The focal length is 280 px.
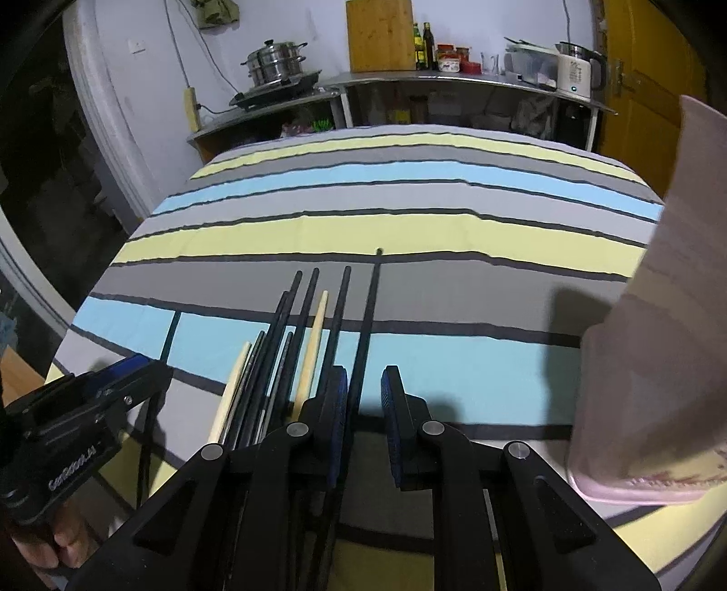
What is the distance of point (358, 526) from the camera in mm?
88

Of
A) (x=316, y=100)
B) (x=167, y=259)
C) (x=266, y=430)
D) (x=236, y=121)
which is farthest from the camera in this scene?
(x=236, y=121)

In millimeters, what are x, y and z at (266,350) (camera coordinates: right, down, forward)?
(-52, 25, 148)

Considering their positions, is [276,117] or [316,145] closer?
[316,145]

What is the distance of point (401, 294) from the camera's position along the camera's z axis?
0.157 m

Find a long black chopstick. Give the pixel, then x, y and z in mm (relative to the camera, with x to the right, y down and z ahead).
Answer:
(368, 318), at (4, 8, 150)

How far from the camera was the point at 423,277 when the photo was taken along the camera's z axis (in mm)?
162

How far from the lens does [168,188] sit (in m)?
0.944

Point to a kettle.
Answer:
[575,68]

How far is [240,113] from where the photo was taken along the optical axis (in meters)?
0.915

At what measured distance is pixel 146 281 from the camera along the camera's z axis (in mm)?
216

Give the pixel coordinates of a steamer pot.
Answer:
[274, 62]

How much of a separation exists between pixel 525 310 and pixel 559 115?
4.988ft

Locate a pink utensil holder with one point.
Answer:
(659, 318)

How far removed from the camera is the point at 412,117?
43.29 inches

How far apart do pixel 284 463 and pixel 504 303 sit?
13.4 centimetres

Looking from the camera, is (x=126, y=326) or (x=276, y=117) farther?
(x=276, y=117)

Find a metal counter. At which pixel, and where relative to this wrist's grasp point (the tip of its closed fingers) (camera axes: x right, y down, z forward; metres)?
(454,80), offset (0.319, -0.808, 0.562)

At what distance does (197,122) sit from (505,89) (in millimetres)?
1426

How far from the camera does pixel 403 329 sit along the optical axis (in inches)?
5.61

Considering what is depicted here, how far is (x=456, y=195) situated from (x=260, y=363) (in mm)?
195

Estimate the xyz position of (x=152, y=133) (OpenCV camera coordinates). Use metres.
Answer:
(-0.864, -0.706, 0.746)
